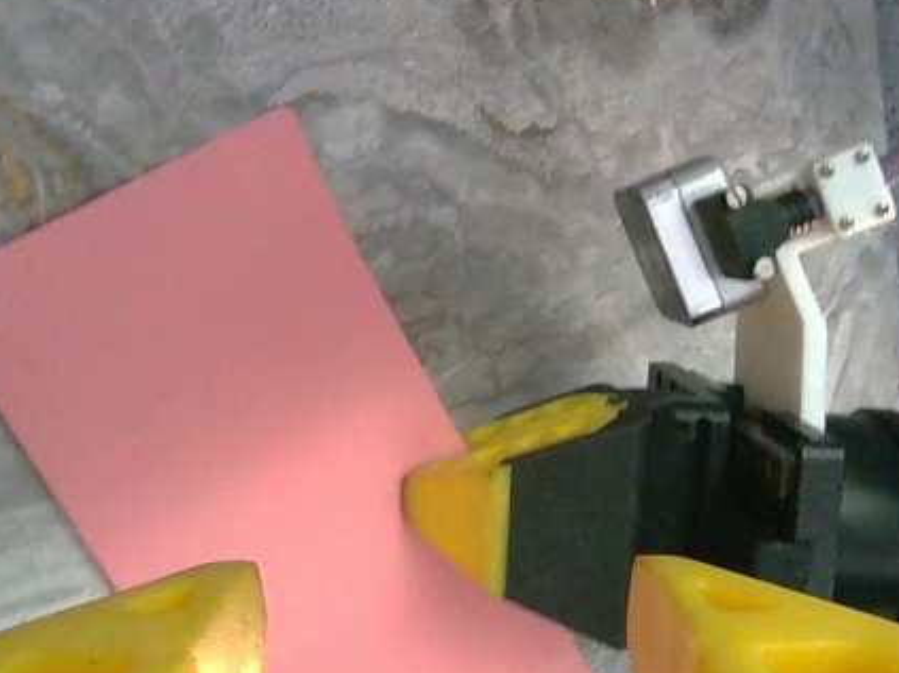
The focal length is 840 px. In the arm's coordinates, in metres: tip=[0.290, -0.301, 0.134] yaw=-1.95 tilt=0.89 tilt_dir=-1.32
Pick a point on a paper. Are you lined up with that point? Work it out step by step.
Paper: pixel (230, 461)
Spot straight below the gripper: (50, 469)
Gap right in the image ≈ 0.043 m
Gap up in the image ≈ -0.003 m
Image right, in the arm's axes = (cos(yaw), sin(yaw)) = (cos(-1.95), sin(-1.95)) = (-0.370, -0.929)
Image up, in the arm's axes = (-sin(yaw), cos(yaw)) = (0.929, -0.370)
Move = gap right × image right + gap up × image up = 0.043 × (-0.370, -0.929) + (-0.003) × (0.929, -0.370) = (-0.019, -0.039) m
Target = tip + move = (0.290, -0.301) + (-0.019, -0.039) = (0.271, -0.340) m
Distance to move = √((-0.019)² + (-0.039)²) = 0.043 m
Lined up (within 0.02 m)? 0.043 ≥ 0.02, so no
